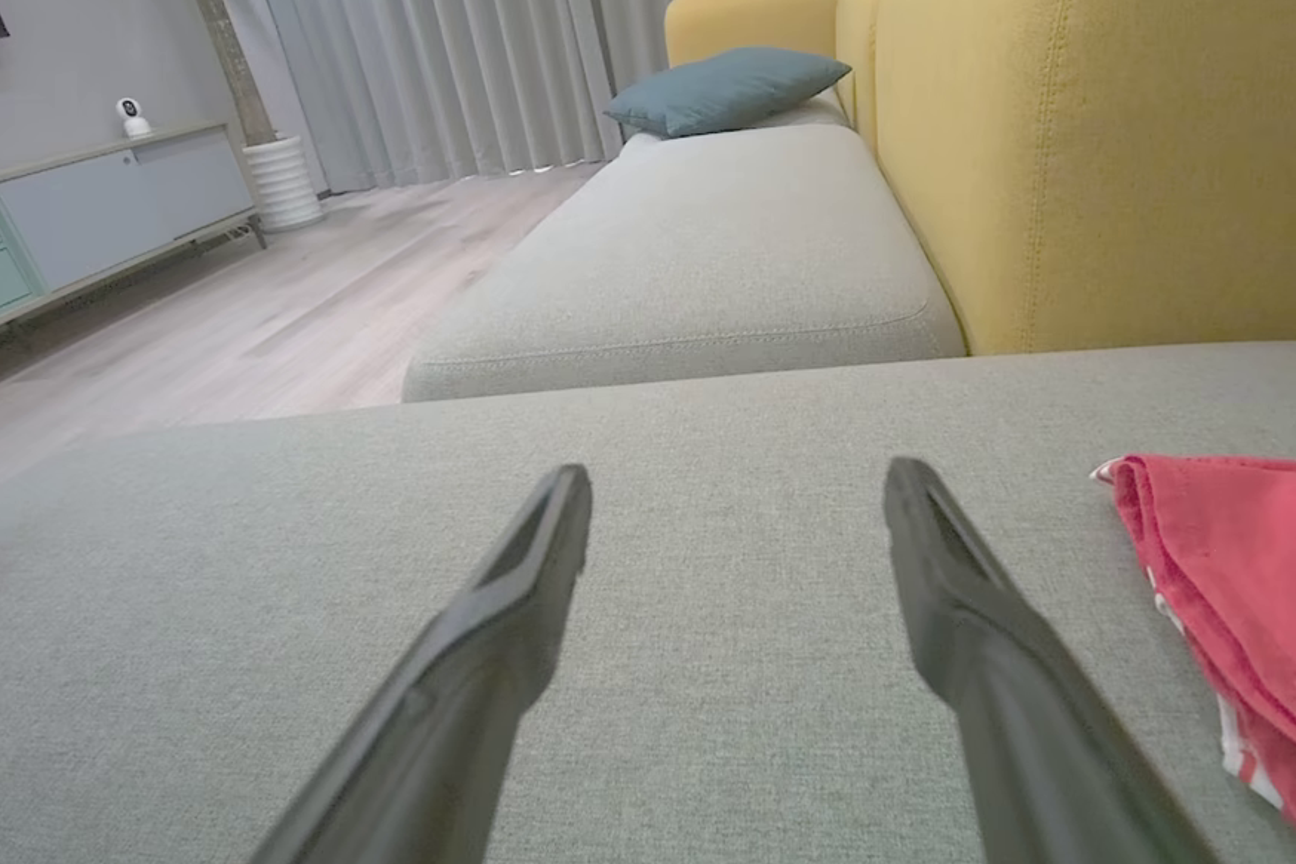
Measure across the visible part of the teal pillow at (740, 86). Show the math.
Physical span: about 52.4 cm
Endpoints: (623, 124), (829, 59)
Apparent span = sqrt((829 - 623)^2 + (124 - 59)^2) = 216 px
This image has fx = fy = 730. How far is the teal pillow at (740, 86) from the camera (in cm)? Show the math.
Distance from the camera = focal length * physical span / apparent span = 730 * 52.4 / 216 = 177.1 cm
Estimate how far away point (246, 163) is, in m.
2.956
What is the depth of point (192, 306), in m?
2.304
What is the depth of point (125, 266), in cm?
229.1
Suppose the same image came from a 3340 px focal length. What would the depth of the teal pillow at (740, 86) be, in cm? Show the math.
Distance from the camera = focal length * physical span / apparent span = 3340 * 52.4 / 216 = 810.3 cm
